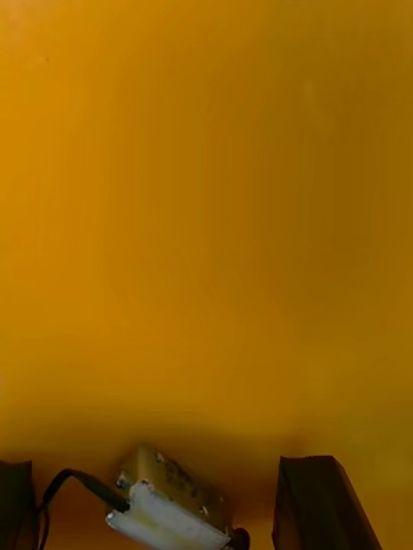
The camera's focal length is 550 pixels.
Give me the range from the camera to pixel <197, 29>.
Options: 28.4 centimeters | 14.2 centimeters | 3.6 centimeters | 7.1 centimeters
7.1 centimeters
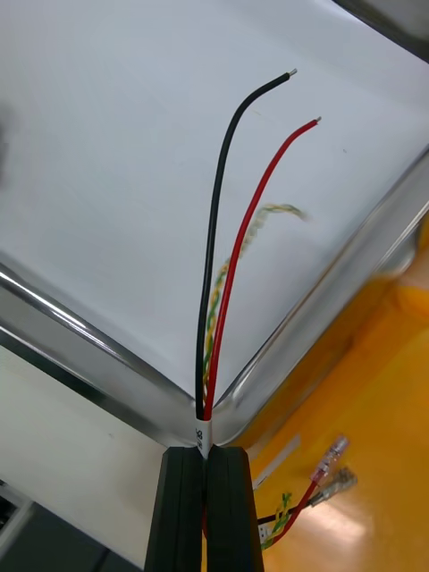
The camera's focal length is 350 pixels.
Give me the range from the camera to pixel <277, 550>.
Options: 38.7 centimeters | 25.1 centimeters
25.1 centimeters
